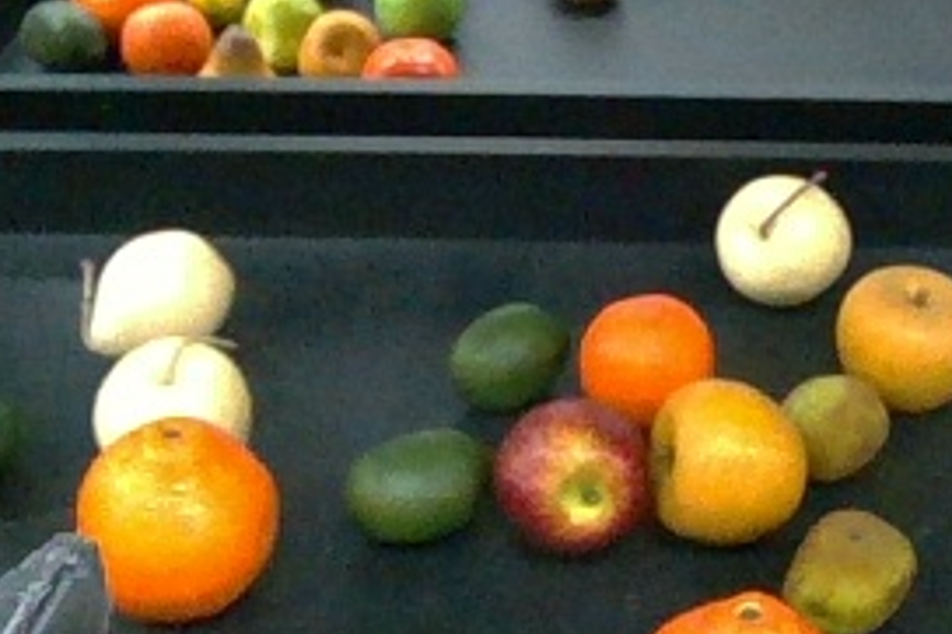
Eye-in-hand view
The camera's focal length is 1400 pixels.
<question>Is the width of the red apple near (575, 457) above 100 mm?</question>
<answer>no</answer>
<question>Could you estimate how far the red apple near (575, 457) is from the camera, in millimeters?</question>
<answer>The red apple near (575, 457) sits about 696 mm away.</answer>
